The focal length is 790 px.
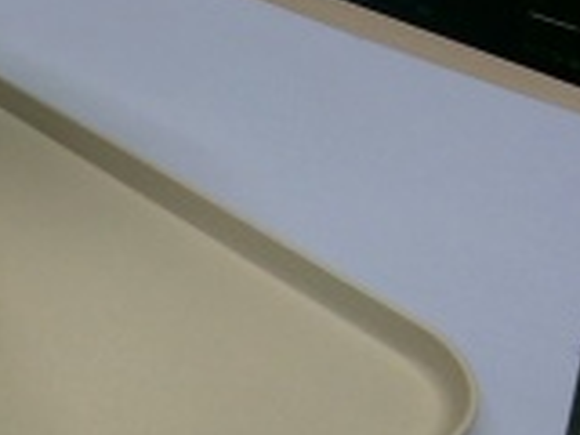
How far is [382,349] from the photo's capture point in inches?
11.53

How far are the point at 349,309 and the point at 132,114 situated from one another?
173 mm

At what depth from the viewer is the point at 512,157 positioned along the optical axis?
1.433ft

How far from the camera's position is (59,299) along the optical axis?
281mm

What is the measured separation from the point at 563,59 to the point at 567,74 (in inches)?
1.47

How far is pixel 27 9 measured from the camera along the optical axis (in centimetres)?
49.8

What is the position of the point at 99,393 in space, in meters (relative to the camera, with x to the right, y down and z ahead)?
(-0.062, 0.057, 0.249)

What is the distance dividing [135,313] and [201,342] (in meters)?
0.03

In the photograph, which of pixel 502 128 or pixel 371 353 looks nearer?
pixel 371 353

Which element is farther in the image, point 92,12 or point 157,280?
point 92,12

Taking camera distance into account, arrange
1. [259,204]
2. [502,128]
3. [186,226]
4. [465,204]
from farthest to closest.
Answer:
[502,128] > [465,204] > [259,204] > [186,226]

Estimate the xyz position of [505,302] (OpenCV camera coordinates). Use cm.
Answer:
(8.3, 3.5, 33.5)

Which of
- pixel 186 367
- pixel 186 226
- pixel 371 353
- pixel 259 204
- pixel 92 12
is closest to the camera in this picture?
pixel 186 367

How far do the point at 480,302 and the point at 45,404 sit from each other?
178 millimetres

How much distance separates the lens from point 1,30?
469mm

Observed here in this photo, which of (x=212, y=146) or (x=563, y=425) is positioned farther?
(x=212, y=146)

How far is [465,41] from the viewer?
6.889 ft

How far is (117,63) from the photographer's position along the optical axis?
1.498 feet

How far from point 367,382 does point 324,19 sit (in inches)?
14.40

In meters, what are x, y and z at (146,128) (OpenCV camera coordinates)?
(-0.073, -0.045, 0.400)

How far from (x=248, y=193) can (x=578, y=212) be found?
153 mm

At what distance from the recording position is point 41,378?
0.814 feet

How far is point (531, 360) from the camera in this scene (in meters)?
0.31
